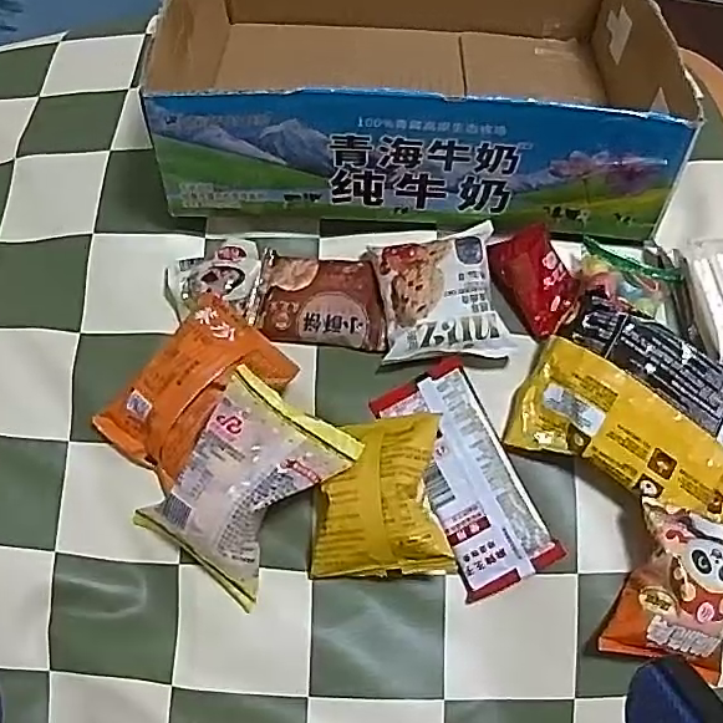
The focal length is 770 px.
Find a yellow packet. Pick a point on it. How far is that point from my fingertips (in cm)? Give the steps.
Where the fingertips would meet: at (304, 637), depth ≈ 13.1 cm
Yellow packet: at (381, 502), depth ≈ 43.0 cm
Ahead = object depth - fingertip depth = 43.0 - 13.1 = 29.9 cm
Right of the fingertips ≈ 4.3 cm
Down from the fingertips ≈ 0.2 cm
Total distance = sqrt(ahead^2 + right^2 + down^2) = sqrt(29.9^2 + 4.3^2 + 0.2^2) = 30.2 cm
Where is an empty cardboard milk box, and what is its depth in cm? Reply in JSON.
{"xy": [418, 72], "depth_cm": 57.2}
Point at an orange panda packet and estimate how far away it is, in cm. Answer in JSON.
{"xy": [680, 583], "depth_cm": 39.9}
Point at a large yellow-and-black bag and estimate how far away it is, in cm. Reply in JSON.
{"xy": [648, 408], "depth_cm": 42.9}
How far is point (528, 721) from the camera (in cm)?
42.2
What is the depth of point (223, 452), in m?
0.432
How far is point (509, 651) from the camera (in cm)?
43.3
